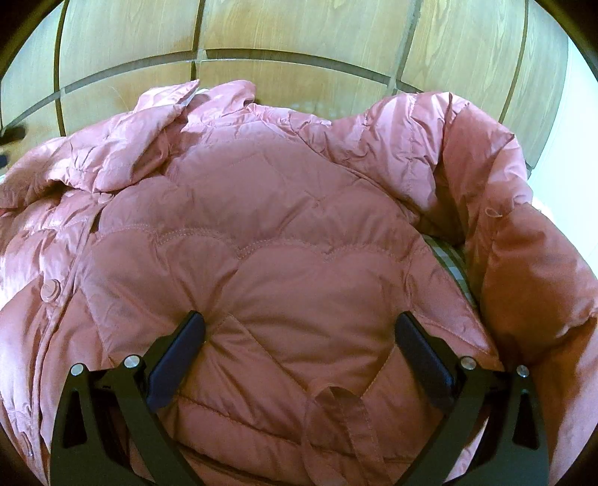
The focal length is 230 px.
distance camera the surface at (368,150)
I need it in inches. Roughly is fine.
8 in
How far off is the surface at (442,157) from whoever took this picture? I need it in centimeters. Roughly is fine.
17 cm
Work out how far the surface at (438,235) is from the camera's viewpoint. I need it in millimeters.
197 mm
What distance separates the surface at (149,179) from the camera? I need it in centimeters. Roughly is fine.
15 cm
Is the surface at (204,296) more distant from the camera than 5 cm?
Yes
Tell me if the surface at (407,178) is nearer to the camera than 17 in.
Yes
